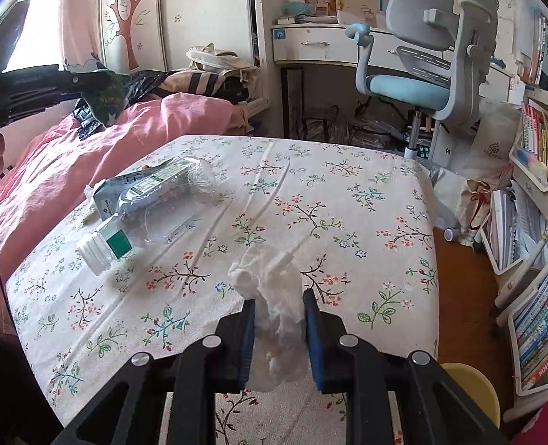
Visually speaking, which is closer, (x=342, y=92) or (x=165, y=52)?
(x=165, y=52)

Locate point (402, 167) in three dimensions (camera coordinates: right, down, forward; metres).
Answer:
(0.190, -0.085, 0.308)

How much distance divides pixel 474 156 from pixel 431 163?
195mm

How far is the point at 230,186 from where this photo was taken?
0.981ft

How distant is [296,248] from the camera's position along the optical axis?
0.202 metres

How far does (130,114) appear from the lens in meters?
0.570

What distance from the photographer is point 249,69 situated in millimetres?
906

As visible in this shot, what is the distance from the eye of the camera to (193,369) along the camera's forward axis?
0.198 ft

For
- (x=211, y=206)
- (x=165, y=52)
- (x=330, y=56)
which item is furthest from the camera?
(x=165, y=52)

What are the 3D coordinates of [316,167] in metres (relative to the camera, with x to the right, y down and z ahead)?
(0.058, -0.077, 0.320)

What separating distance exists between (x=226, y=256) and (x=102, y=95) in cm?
18.9

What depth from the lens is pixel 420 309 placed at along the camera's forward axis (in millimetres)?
137

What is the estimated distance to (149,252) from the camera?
211mm

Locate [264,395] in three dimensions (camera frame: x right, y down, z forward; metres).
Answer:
(-0.006, 0.096, 0.107)

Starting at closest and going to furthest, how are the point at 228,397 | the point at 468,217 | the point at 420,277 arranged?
the point at 228,397 → the point at 420,277 → the point at 468,217

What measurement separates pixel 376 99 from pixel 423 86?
3.106 ft

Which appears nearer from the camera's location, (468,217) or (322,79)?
(468,217)

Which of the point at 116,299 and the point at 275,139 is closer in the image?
the point at 116,299

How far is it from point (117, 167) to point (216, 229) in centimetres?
32.4

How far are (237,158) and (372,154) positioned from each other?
8.38 inches

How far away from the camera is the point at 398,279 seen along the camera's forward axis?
0.161 meters

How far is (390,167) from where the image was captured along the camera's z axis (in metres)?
0.308

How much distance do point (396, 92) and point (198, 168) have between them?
1.977 ft
